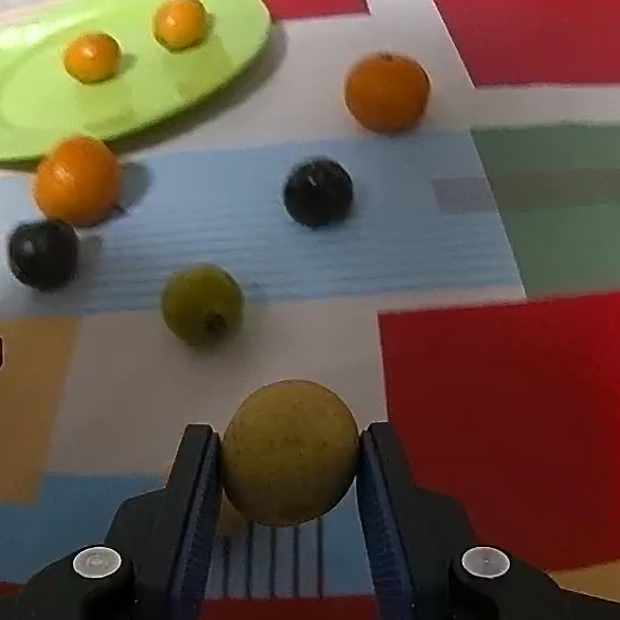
If you set the yellow fruit at 293,435 next to the orange at 384,91 on a table, which would be smaller?
Answer: the yellow fruit
relative to the plate at 7,104, is the yellow fruit at 293,435 left or right in the picture?
Answer: right
To put the yellow fruit at 293,435 at the orange at 384,91, which way in the frame must it move? Answer with up or down.
Answer: up
In image coordinates, is the plate at 7,104 located right or left of the orange at 384,91?
Answer: left
